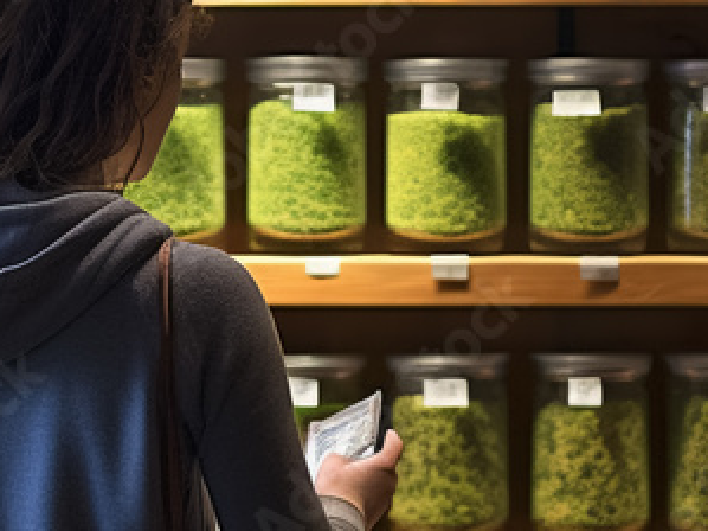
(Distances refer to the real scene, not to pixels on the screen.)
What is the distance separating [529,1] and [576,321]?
619 millimetres

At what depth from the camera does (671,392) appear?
314 centimetres

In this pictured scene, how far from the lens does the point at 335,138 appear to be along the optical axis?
2979 mm

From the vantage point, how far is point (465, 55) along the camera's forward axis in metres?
3.35

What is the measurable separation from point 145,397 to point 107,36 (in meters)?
0.25

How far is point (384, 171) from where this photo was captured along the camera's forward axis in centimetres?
325

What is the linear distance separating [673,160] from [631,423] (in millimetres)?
386

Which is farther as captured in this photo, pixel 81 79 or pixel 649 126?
pixel 649 126

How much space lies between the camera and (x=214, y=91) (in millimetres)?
3001

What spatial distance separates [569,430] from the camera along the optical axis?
3074 mm

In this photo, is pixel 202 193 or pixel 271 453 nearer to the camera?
pixel 271 453

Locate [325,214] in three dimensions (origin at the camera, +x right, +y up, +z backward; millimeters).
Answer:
(-41, 72, -2975)

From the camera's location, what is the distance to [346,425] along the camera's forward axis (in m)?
1.89

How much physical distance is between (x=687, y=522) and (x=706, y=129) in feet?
1.86

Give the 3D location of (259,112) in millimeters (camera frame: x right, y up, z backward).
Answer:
(-135, 217, -2990)

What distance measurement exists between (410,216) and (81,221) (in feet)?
5.23

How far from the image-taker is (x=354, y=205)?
300 cm

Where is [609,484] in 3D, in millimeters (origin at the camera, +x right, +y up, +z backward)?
(368, -318, -3082)

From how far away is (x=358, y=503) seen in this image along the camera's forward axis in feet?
5.42

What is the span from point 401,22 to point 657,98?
0.43 m

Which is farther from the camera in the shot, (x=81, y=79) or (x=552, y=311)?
(x=552, y=311)
